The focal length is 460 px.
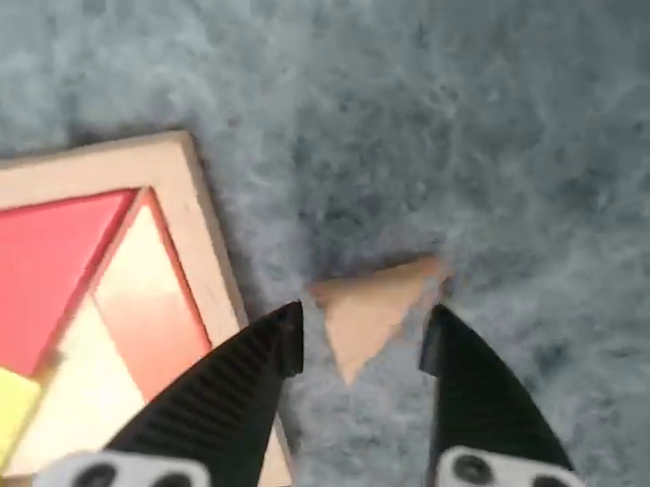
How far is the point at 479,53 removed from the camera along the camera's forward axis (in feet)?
0.337

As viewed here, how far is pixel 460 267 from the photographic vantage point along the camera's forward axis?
0.133 meters

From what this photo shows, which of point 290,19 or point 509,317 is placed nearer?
point 290,19

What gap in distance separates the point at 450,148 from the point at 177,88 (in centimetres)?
6.7

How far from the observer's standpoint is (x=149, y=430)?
8.2 cm

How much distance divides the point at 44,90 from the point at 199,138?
0.127ft

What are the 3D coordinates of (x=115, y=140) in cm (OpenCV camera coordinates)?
(-5.1, -2.5, 11.5)

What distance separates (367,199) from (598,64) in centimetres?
6.1

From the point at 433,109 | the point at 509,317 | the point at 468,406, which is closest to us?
the point at 468,406

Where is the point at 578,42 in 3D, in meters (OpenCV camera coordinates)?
(0.057, -0.044, 0.102)

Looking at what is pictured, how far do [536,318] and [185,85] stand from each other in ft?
0.394

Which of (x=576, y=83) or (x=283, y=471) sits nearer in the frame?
(x=576, y=83)

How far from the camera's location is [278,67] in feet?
0.346

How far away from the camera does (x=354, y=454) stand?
175mm

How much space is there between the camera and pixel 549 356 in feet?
0.495

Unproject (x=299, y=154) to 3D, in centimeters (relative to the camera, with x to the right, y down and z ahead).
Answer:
(-0.5, -2.2, 11.7)

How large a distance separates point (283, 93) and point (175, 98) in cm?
2.6

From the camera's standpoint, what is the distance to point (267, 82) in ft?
0.352

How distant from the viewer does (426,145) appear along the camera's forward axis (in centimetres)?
11.4

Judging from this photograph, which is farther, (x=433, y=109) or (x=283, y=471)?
(x=283, y=471)

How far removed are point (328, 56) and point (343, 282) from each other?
2.40 inches

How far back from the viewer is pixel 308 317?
0.143m

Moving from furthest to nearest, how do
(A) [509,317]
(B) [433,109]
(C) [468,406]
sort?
1. (A) [509,317]
2. (B) [433,109]
3. (C) [468,406]
